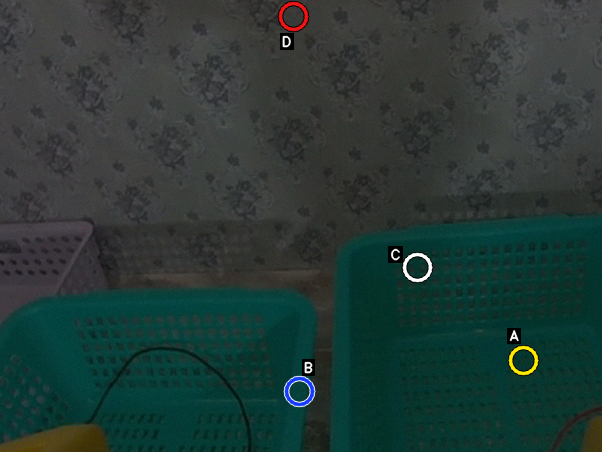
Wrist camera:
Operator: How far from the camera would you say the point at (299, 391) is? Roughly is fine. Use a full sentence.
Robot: The z-distance from the camera to the point at (299, 391) is 16 in.
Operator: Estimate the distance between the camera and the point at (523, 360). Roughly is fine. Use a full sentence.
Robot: In this image, the depth of the point at (523, 360) is roughly 20 in.
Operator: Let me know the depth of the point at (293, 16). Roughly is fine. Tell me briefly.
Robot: The depth of the point at (293, 16) is 19 in.
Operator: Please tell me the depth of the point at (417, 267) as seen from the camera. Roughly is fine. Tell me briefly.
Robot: The depth of the point at (417, 267) is 20 in.
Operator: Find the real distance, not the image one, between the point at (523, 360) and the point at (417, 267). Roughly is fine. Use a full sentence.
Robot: The distance separating the point at (523, 360) and the point at (417, 267) is roughly 5 in.
